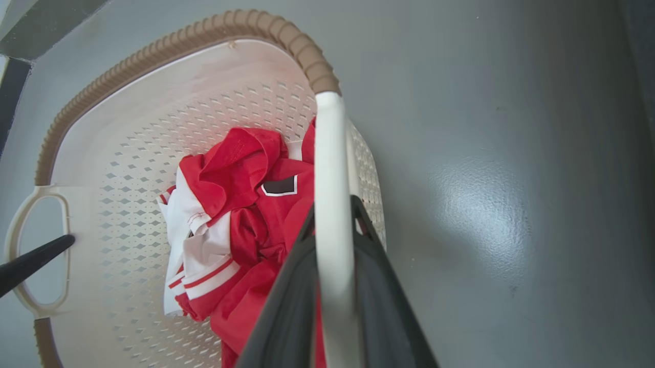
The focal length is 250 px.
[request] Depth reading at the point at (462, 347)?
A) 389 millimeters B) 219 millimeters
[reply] B
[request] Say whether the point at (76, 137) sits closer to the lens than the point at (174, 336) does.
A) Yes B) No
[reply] A
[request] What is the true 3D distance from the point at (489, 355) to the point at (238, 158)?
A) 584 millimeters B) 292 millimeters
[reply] B
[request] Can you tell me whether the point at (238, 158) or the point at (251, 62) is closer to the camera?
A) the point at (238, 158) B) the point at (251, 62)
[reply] B
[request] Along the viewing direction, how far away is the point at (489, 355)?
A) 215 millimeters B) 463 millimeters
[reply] A
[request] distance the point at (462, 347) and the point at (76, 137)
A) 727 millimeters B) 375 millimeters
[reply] B
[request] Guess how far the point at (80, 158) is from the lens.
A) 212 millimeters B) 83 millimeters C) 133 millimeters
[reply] A
